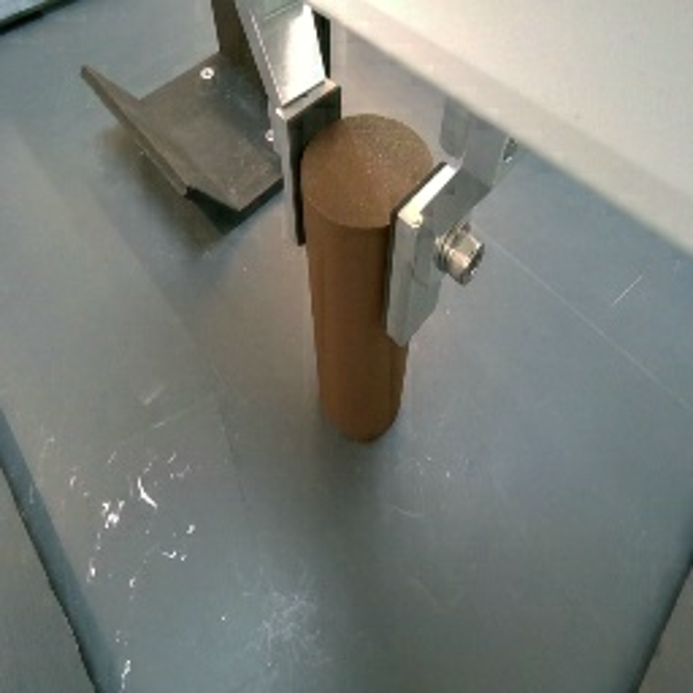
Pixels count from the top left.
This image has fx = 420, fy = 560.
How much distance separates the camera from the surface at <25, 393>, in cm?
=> 20.9 centimetres
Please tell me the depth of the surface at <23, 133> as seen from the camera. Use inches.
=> 11.6 inches
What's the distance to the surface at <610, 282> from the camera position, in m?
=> 0.237 metres
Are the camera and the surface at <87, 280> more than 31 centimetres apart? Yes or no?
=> no
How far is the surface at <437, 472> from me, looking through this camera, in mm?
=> 191 millimetres
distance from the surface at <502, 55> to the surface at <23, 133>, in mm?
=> 345 millimetres
